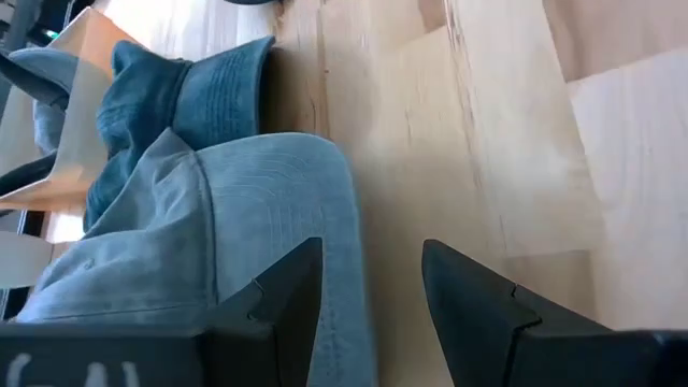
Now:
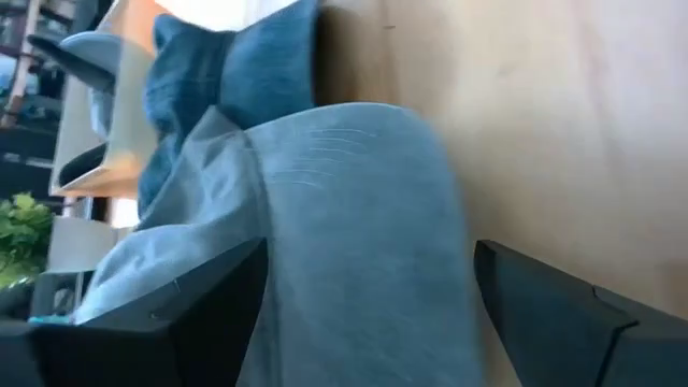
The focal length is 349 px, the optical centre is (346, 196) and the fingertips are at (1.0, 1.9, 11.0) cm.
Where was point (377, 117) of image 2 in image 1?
[309, 146]
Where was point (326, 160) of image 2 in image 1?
[265, 179]
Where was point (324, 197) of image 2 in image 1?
[261, 208]
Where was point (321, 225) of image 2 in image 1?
[257, 231]
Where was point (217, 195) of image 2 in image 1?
[168, 205]
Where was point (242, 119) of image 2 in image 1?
[194, 141]
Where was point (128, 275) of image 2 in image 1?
[79, 276]
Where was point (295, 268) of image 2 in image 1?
[236, 268]
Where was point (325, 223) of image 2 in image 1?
[260, 230]
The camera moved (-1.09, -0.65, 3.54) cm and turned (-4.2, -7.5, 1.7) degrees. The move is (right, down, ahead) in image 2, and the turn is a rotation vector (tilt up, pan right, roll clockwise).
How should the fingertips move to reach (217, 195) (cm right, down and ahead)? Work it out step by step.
Same point in image 1: (168, 205)
Lens distortion: small
Without the rotation = (168, 205) rotated by (4.2, 7.5, -1.7) degrees = (222, 184)
Parallax in y = 184 - 195 = -11 px
Pixels from centre = 184 - 196 = -12 px
Depth = (focal length * move down - pixels from centre * move ahead) / parallax = (349 * (-0.65) - (-12) * 3.54) / (-11) = (-226.85 - (-42.48)) / (-11) = -184.37 / (-11) = 16.8 cm
Right of the camera = (x - centre x) * depth / focal length = (217 - 346) * 16.8 / 349 = -6.2 cm
Down from the camera = (y - centre y) * depth / focal length = (195 - 196) * 16.8 / 349 = 0.0 cm
From the fingertips = (right, down, depth) - fingertips = (-6.2, 0.0, 16.8) - (1.0, 1.9, 11.0) = (-7.2, -1.9, 5.8) cm
If I closed now, would that point be between the fingertips? no
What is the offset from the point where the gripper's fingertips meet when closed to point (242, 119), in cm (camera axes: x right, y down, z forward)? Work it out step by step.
Same point in image 1: (194, 141)
Lens distortion: small
Without the rotation = (194, 141) rotated by (4.2, 7.5, -1.7) degrees = (242, 121)
Parallax in y = 121 - 119 = 2 px, too small to triangulate
Depth by eye ~ 21.4 cm
Right of the camera = (x - centre x) * depth / focal length = (242 - 346) * 21.4 / 349 = -6.4 cm
Down from the camera = (y - centre y) * depth / focal length = (119 - 196) * 21.4 / 349 = -4.7 cm
From the fingertips = (right, down, depth) - fingertips = (-6.4, -4.7, 21.4) - (1.0, 1.9, 11.0) = (-7.4, -6.6, 10.4) cm
If I closed now, would that point be between the fingertips? no
